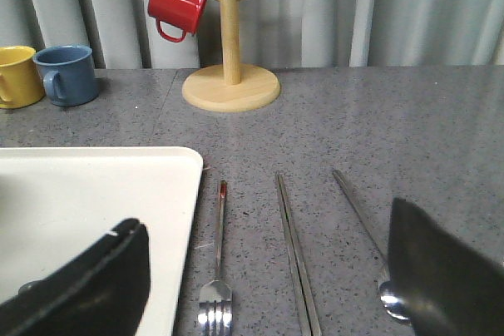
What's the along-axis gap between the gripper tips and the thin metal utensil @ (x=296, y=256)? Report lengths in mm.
Roughly 196 mm.

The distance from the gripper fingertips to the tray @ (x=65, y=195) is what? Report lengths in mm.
Roughly 367 mm.

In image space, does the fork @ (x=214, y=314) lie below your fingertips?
Yes.

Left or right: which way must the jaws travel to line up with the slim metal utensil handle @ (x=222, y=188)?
Left.

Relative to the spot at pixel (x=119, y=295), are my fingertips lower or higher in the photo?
Higher.

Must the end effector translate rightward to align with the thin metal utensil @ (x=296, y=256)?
Yes.

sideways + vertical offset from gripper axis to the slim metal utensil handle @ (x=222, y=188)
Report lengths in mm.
Left: 48 mm / down: 134 mm.

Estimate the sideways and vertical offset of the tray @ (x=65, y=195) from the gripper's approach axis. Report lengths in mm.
Left: 207 mm / down: 136 mm.

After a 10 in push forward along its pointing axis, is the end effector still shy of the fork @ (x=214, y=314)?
No.

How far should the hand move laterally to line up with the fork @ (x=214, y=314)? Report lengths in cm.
Left: 4.0 cm.

